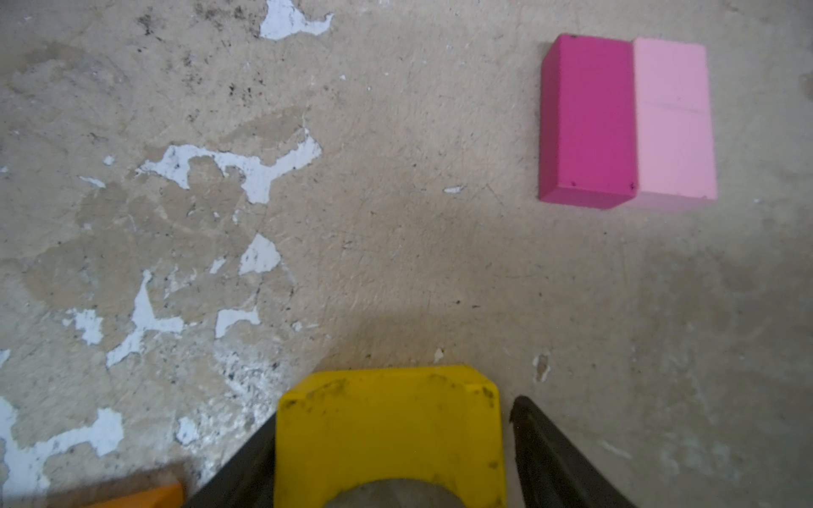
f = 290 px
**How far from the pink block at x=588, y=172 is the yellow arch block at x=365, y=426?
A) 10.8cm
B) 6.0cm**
A

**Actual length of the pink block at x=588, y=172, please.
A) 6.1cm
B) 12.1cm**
A

